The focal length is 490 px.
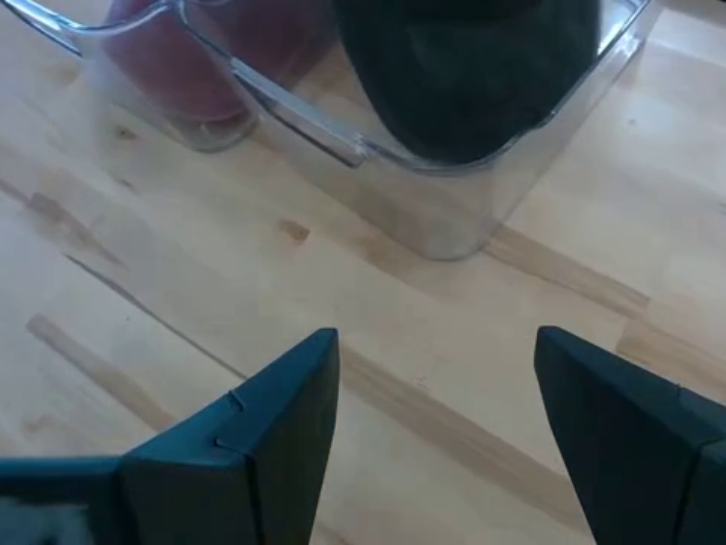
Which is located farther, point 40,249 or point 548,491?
point 40,249

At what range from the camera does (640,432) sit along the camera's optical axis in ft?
0.22

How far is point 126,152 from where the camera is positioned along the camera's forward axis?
1.087 ft

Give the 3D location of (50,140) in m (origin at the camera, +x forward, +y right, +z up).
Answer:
(0.346, -0.210, 0.089)

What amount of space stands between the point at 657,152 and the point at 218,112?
0.27m

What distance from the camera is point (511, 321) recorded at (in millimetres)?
248

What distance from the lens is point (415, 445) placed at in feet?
0.77

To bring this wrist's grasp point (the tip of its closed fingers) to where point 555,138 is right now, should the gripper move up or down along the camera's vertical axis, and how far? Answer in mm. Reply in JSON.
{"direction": "up", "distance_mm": 97}

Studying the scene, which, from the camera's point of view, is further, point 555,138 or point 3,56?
point 3,56

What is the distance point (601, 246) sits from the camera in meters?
0.26

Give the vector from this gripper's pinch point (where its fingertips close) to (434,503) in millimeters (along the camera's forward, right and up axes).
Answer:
(115, 14, -87)

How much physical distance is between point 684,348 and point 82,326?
0.32 metres

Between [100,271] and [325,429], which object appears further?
[100,271]

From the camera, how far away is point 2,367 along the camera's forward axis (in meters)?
0.29

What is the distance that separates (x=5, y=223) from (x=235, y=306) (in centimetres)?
17.0

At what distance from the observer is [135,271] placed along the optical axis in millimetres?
296

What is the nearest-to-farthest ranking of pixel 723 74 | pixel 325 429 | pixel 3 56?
pixel 325 429 → pixel 723 74 → pixel 3 56

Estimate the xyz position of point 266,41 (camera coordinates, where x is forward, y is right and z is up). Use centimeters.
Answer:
(31.3, -5.9, 14.5)

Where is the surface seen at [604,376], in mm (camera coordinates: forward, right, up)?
(78, 40, -17)

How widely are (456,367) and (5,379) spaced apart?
24.6 cm

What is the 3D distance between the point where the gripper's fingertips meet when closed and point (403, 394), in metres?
0.14

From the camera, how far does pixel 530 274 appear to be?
0.26m

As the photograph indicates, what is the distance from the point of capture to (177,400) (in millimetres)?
262

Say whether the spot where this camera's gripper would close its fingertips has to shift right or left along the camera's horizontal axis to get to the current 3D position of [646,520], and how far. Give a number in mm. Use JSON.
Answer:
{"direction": "right", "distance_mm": 22}

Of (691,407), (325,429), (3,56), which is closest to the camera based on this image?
(691,407)

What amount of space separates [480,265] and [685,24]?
21.5cm

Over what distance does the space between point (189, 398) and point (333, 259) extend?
104mm
